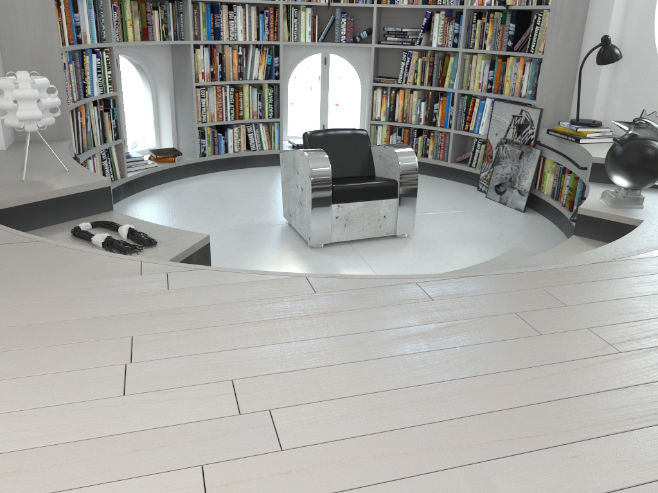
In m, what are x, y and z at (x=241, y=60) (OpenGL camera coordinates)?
(-0.87, 1.68, -5.66)

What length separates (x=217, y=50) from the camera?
5674 mm

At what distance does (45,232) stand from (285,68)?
398 cm

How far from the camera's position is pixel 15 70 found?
3.62 meters

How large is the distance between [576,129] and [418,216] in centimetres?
136

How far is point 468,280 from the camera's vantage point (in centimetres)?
192

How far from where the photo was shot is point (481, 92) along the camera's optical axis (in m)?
5.33

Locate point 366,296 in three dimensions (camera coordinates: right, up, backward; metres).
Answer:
(0.12, -0.21, -1.78)

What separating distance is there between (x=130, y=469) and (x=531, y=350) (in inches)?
40.3

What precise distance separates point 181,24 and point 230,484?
195 inches

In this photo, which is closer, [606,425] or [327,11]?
[606,425]

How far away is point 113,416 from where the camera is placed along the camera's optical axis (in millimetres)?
1221

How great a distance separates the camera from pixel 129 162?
5.13 meters

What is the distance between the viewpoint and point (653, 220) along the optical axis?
3128 mm

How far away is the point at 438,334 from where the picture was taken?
1585 mm

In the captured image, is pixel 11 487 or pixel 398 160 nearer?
pixel 11 487

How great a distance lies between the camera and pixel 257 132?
19.6 feet

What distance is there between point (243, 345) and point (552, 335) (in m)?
0.86

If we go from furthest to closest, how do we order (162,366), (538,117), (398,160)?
(538,117) → (398,160) → (162,366)

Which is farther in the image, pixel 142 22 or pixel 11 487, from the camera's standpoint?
pixel 142 22

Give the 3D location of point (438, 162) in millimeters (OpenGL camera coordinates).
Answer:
(1124, 685, -5842)

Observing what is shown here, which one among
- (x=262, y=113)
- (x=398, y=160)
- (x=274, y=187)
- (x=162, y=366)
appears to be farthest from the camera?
(x=262, y=113)

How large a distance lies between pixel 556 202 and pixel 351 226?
1774 millimetres
